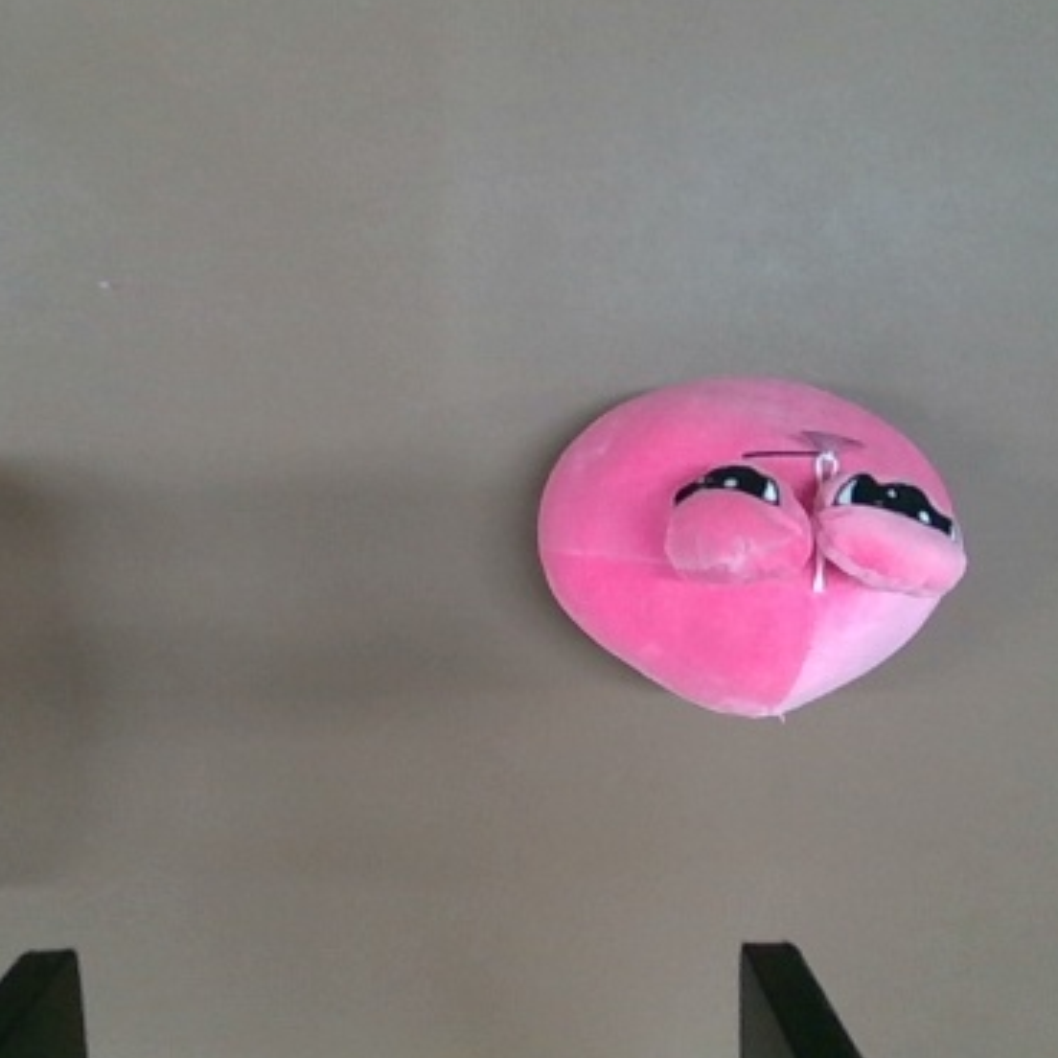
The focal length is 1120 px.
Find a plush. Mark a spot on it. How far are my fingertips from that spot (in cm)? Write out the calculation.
Where the fingertips would meet: at (413, 961), depth ≈ 16.4 cm
Plush: at (746, 536), depth ≈ 38.9 cm
Ahead = object depth - fingertip depth = 38.9 - 16.4 = 22.5 cm
Right of the fingertips ≈ 10.1 cm
Down from the fingertips ≈ -6.7 cm
Distance = √(ahead² + right² + down²) = √(22.5² + 10.1² + (-6.7)²) = 25.6 cm
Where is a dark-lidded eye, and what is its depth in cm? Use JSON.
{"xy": [866, 493], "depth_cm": 41.7}
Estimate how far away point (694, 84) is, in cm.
54.3
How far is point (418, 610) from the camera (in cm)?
60.9
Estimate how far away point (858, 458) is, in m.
0.454
